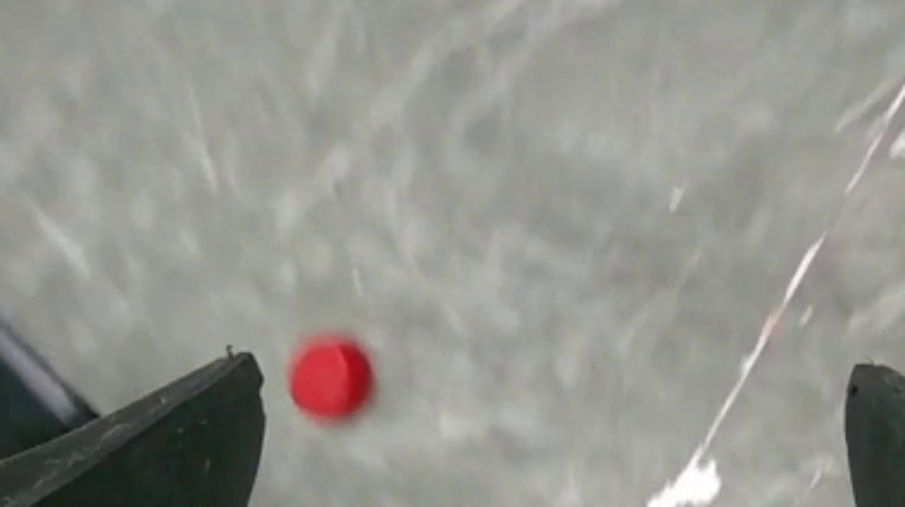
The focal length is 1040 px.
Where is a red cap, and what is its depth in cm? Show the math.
Pixel: (334, 367)
Edges: (331, 336), (331, 420)
Apparent span = 420 - 336 = 84 px
Actual span ≈ 3.1 cm
Depth = focal length × actual span / apparent span = 1040 × 3.1 / 84 = 38.4 cm
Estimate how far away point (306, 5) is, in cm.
42.7
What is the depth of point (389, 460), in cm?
38.6
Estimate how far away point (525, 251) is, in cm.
37.0
